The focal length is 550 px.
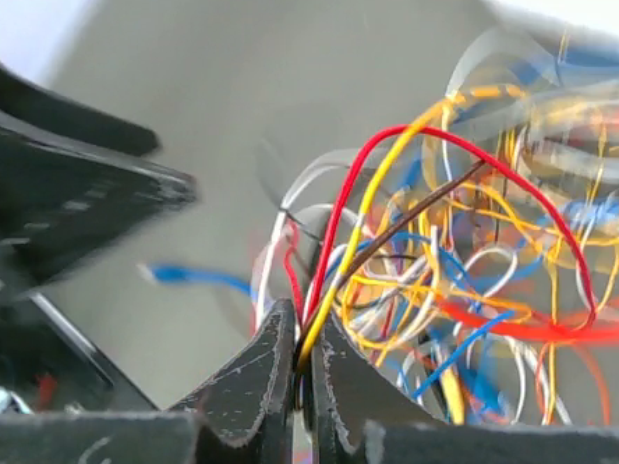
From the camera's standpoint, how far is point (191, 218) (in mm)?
500

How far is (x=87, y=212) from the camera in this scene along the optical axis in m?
0.22

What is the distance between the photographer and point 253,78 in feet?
1.69

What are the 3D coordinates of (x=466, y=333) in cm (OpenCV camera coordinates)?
(10.5, 6.8, 36.3)

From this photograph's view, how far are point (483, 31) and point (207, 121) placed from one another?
25.9 centimetres

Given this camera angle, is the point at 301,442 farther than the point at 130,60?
No

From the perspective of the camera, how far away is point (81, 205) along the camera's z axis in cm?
22.1

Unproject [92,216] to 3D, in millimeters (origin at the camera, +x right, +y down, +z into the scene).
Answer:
(-89, -6, 225)

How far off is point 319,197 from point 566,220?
0.612ft

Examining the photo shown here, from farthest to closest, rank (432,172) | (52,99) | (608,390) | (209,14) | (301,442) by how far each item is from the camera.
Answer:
(209,14) > (432,172) > (608,390) > (52,99) > (301,442)

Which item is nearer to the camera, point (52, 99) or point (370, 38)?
point (52, 99)

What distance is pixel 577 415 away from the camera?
32.7cm

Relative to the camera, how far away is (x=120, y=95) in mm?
588

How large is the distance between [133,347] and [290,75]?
28.3 centimetres

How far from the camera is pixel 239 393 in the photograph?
8.4 centimetres

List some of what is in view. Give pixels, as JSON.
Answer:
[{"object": "cables", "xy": [501, 250]}]

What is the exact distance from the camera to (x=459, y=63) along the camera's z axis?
42.8cm

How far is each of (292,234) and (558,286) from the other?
8.06 inches
